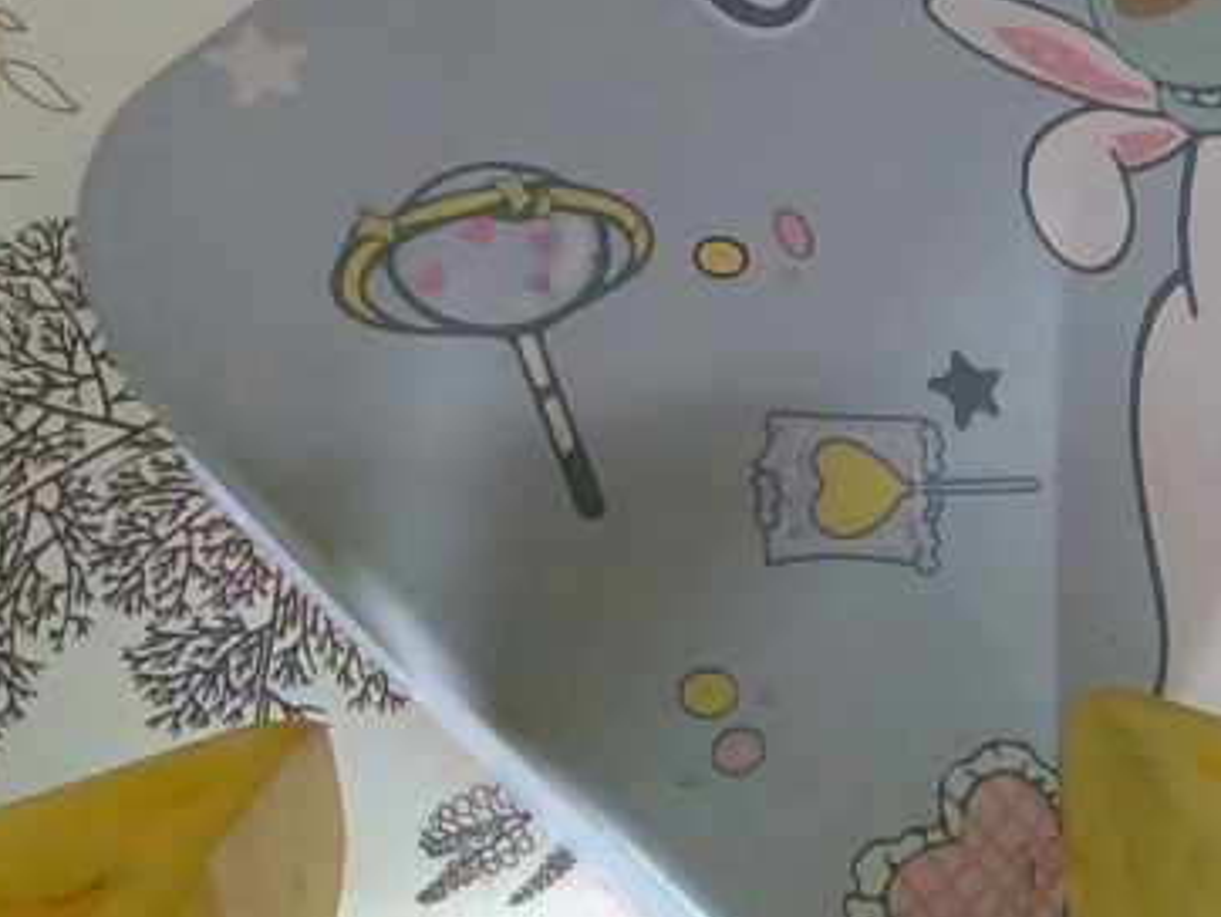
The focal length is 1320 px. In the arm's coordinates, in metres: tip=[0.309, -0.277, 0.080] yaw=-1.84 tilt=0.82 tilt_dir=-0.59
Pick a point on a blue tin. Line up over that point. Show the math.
Blue tin: at (929, 160)
Spot straight below the gripper: (687, 778)
Gap right in the image ~ 0.021 m
Gap up in the image ~ 0.049 m
Image right, in the arm's axes = (cos(yaw), sin(yaw)) = (cos(-1.84), sin(-1.84)) = (-0.266, -0.964)
Image up, in the arm's axes = (-sin(yaw), cos(yaw)) = (0.964, -0.266)
Move = gap right * image right + gap up * image up = 0.021 * (-0.266, -0.964) + 0.049 * (0.964, -0.266) = (0.042, -0.033) m
Goal = tip + move = (0.309, -0.277) + (0.042, -0.033) = (0.351, -0.310) m
Distance to move = sqrt(0.042**2 + (-0.033)**2) = 0.053 m
Lined up before the move (within 0.02 m)? 0.053 >= 0.02, so no
